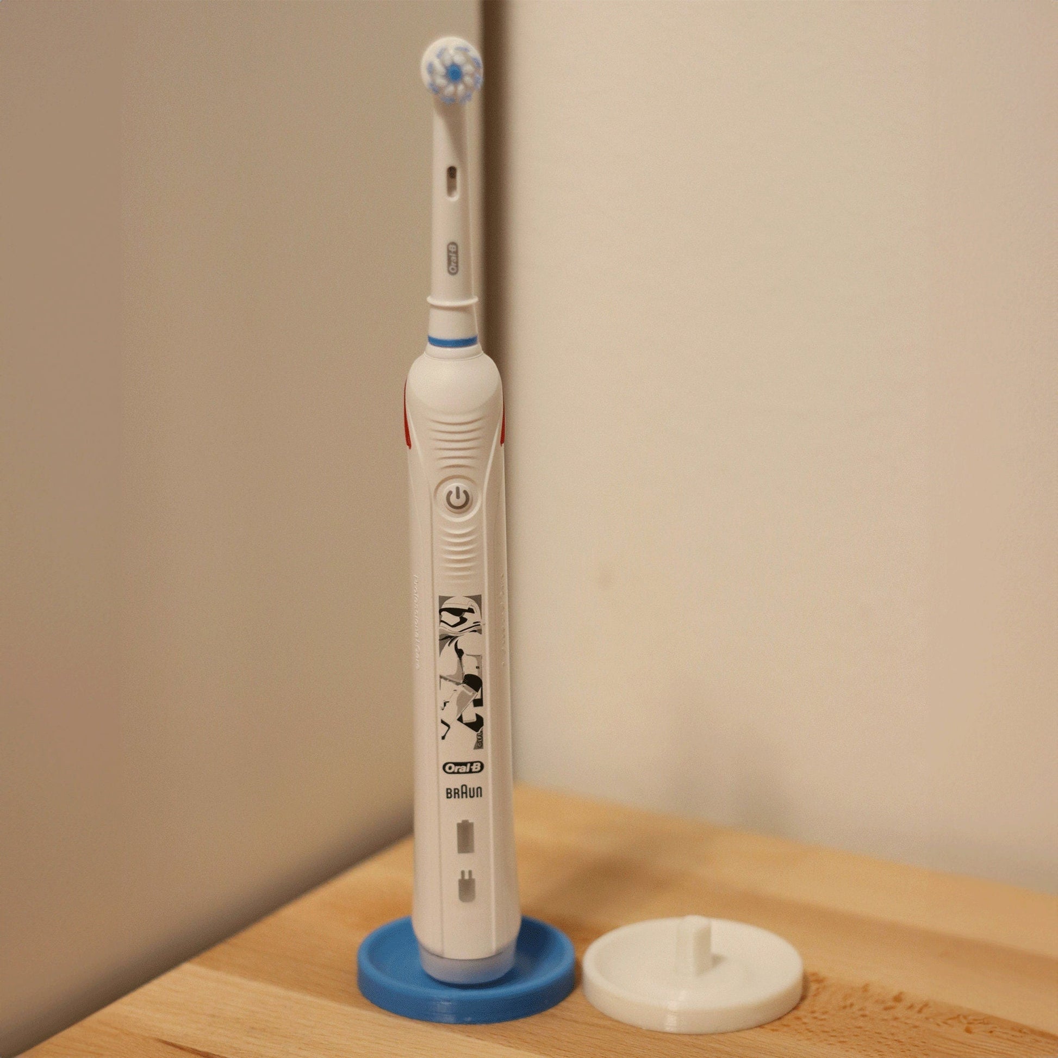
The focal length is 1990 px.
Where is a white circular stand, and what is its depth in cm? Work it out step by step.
Position in the image: (693, 975)
Edges: (585, 972), (803, 977)
Size in the image = √((803 − 585)² + (977 − 972)²) = 218 px
Real size ≈ 5.9 cm
Distance = focal length × real size / size in the image = 1990 × 5.9 / 218 = 53.9 cm
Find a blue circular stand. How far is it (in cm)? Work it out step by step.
Position in the image: (465, 1003)
Edges: (356, 978), (572, 978)
Size in the image = 572 − 356 = 216 px
Real size ≈ 5.8 cm
Distance = focal length × real size / size in the image = 1990 × 5.8 / 216 = 53.4 cm
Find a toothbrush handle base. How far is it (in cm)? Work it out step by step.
Position in the image: (468, 966)
Edges: (423, 968), (513, 964)
Size in the image = √((513 − 423)² + (968 − 964)²) = 90 px
Real size ≈ 2.4 cm
Distance = focal length × real size / size in the image = 1990 × 2.4 / 90 = 53.1 cm
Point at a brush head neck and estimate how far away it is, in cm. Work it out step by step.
Position in the image: (450, 195)
Edges: (450, 37), (453, 352)
Size in the image = √((453 − 450)² + (352 − 37)²) = 315 px
Real size ≈ 7.9 cm
Distance = focal length × real size / size in the image = 1990 × 7.9 / 315 = 49.9 cm
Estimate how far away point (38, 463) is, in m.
0.505
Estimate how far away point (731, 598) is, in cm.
64.9
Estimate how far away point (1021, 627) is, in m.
0.599
